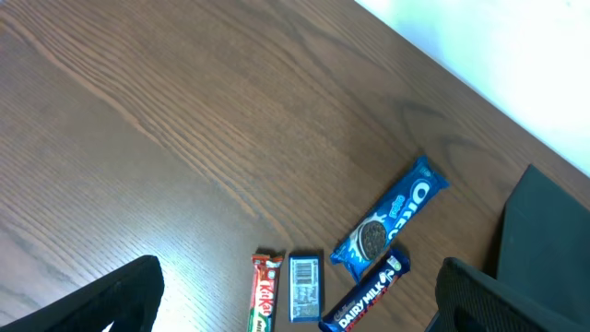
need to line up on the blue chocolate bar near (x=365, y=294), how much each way 8.8 cm right and 24.3 cm down, then it's aligned.
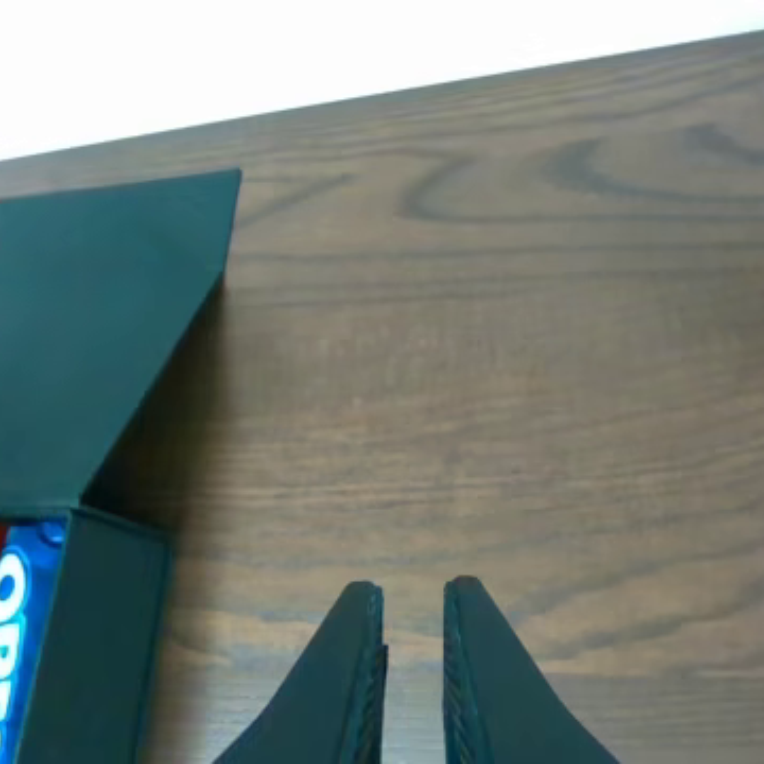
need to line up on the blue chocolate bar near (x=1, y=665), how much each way 16.9 cm left and 15.7 cm down, then it's aligned.
